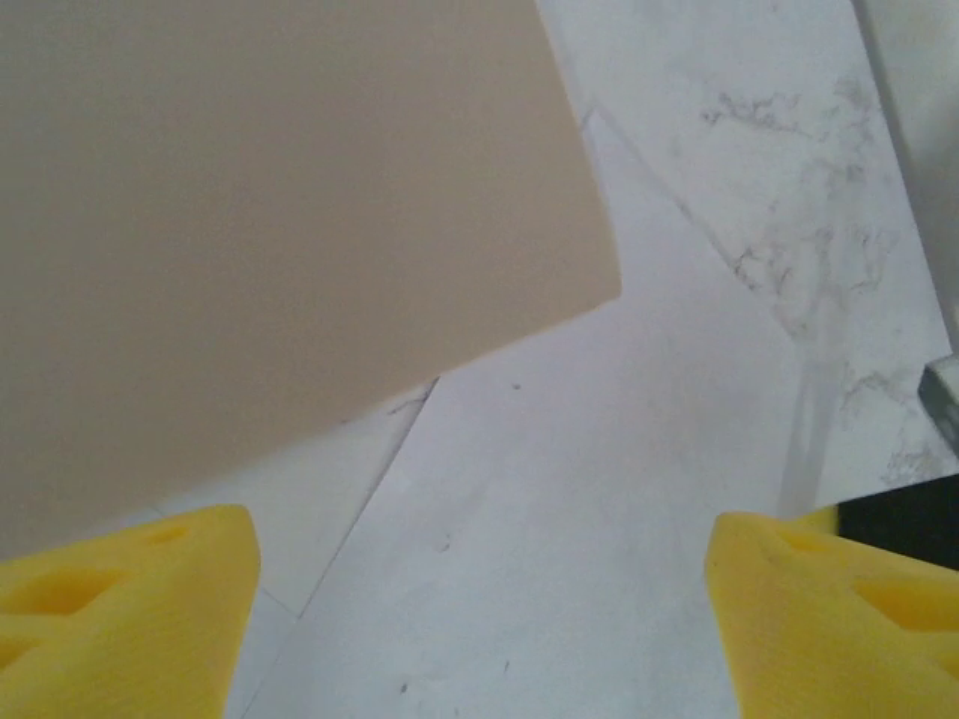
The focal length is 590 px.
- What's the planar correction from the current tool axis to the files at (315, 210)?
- Move 1.9 in to the left and 1.0 in up.
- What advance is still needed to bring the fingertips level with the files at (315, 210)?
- 3.9 in more.
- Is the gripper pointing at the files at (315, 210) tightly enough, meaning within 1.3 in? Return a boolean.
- false
